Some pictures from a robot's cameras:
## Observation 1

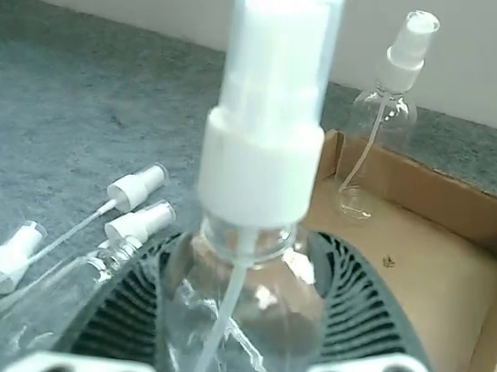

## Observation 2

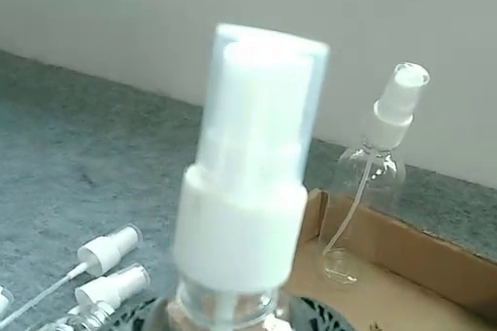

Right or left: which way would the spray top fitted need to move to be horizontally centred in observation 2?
Left.
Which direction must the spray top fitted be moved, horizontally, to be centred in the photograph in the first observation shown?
Left.
